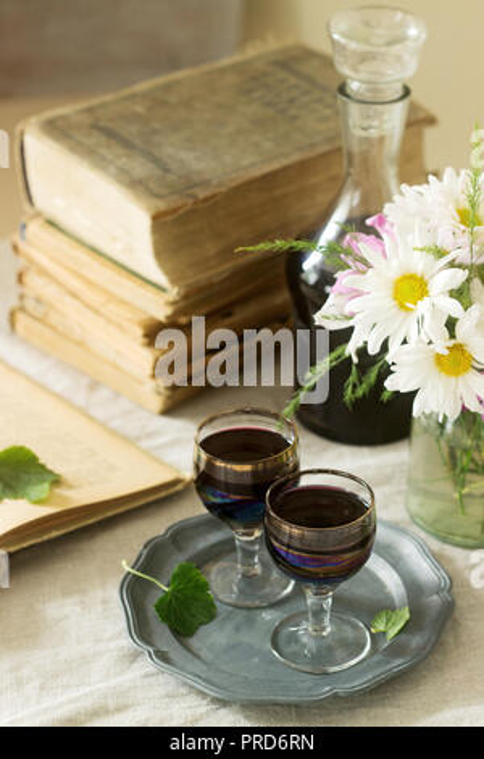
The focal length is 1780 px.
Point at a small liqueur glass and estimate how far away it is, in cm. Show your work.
Pixel: (320, 562)
Edges: (320, 470), (320, 672)
Size in pixels = 672 - 470 = 202 px
Real size ≈ 9.7 cm
Depth = focal length × real size / size in pixels = 1780 × 9.7 / 202 = 85.5 cm
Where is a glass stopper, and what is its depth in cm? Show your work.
Pixel: (376, 50)
Edges: (375, 7), (376, 100)
Size in pixels = √((376 - 375)² + (100 - 7)²) = 93 px
Real size ≈ 5.1 cm
Depth = focal length × real size / size in pixels = 1780 × 5.1 / 93 = 97.6 cm
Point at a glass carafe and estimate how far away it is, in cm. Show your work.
Pixel: (358, 201)
Edges: (339, 440), (375, 7)
Size in pixels = √((375 - 339)² + (440 - 7)²) = 434 px
Real size ≈ 24.1 cm
Depth = focal length × real size / size in pixels = 1780 × 24.1 / 434 = 98.8 cm
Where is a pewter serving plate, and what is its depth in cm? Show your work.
Pixel: (249, 630)
Edges: (126, 620), (449, 614)
Size in pixels = √((449 - 126)² + (620 - 614)²) = 323 px
Real size ≈ 16.1 cm
Depth = focal length × real size / size in pixels = 1780 × 16.1 / 323 = 88.7 cm
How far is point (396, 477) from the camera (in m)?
1.004
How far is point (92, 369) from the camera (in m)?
1.109
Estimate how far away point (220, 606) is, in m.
0.906
